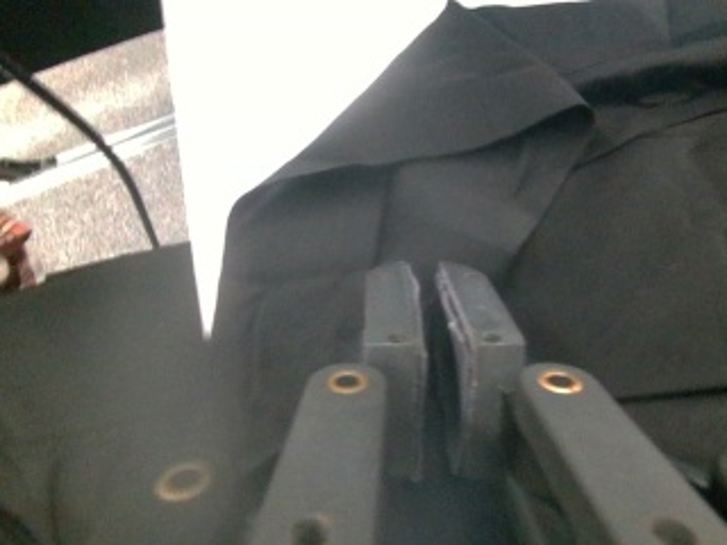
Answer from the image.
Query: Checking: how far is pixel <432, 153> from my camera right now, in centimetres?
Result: 15.3 centimetres
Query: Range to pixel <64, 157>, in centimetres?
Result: 124.3 centimetres
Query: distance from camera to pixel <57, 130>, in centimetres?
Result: 129.5 centimetres
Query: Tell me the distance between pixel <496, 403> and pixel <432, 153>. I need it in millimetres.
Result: 97 millimetres
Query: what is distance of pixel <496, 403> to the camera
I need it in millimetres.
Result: 76 millimetres
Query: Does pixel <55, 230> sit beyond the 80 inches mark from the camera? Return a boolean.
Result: false
